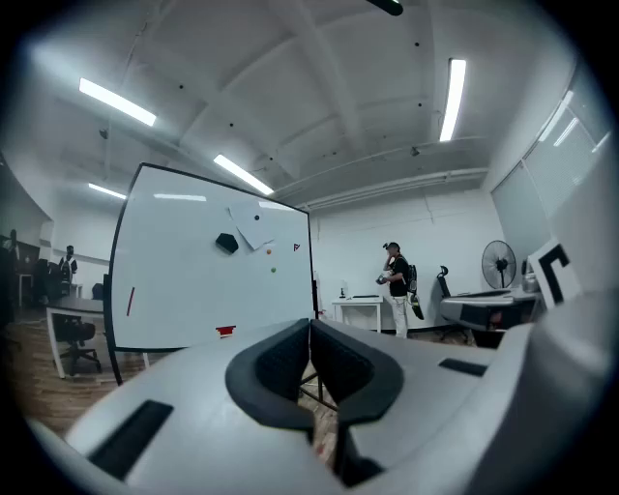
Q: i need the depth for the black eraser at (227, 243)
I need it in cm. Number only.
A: 72.2
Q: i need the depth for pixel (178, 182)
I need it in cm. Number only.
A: 59.1
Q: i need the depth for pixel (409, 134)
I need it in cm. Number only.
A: 230.2
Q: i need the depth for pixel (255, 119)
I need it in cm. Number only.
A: 201.0
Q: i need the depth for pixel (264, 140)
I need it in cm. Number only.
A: 248.7
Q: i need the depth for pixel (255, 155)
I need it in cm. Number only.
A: 278.9
